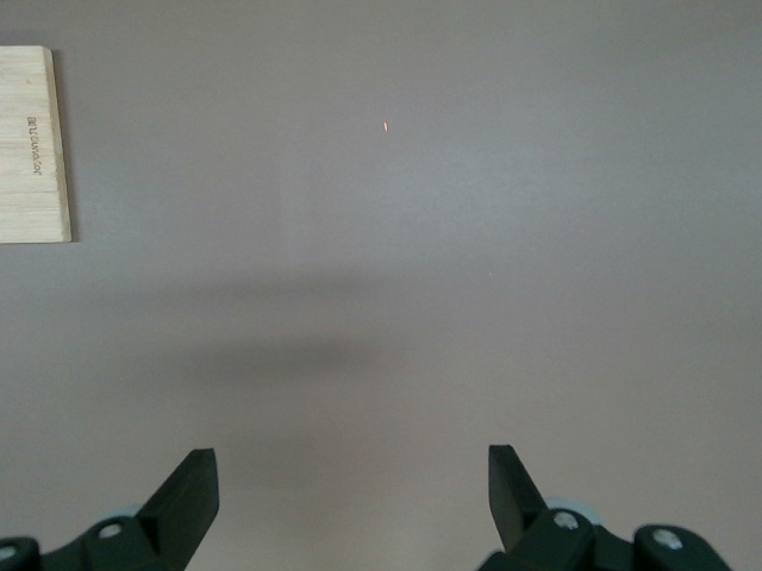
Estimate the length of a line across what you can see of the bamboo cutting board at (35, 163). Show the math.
True span ≈ 24.0 cm
Opposite edges: (35, 46), (35, 242)
Span in the image = 242 - 46 = 196 px
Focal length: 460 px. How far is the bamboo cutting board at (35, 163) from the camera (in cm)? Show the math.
Depth = focal length · true span / span in the image = 460 · 24.0 / 196 = 56.3 cm
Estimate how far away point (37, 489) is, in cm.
65.1
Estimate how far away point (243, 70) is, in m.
0.578
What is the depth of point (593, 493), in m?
0.645
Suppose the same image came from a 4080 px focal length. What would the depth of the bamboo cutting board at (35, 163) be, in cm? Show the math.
Depth = focal length · true span / span in the image = 4080 · 24.0 / 196 = 499.6 cm
